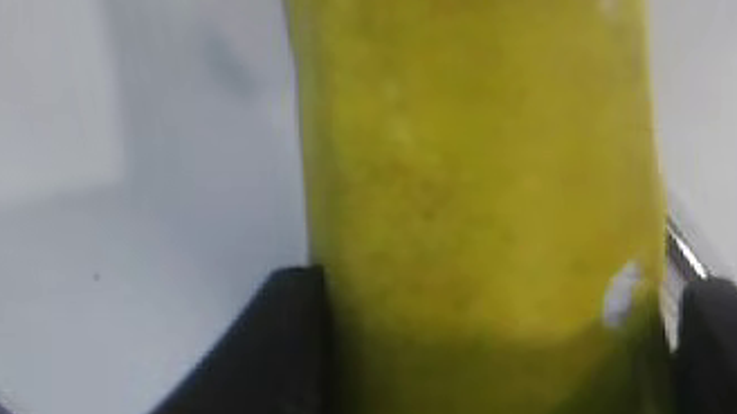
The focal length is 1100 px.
<question>In the picture from the camera on the wrist, what's the up/down difference between the fruit at 463,12 and the gripper's direction line?</question>
<answer>up: 4.2 centimetres</answer>
<question>In which direction and by how much should the end effector translate sideways to align with the fruit at 463,12?</question>
<answer>left: 0.4 centimetres</answer>
